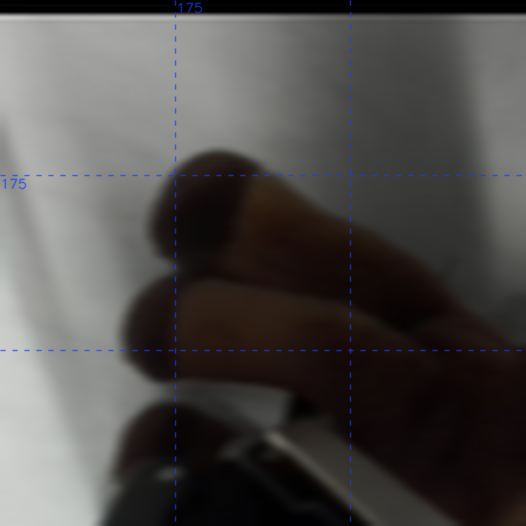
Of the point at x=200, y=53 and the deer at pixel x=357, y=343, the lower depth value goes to the deer at pixel x=357, y=343.
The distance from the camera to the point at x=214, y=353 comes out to 130 mm.
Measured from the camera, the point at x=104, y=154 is 163 mm away.
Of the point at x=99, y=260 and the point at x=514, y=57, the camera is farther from the point at x=99, y=260.
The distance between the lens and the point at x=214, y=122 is 157 mm.
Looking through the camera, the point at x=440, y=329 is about 120 mm away.
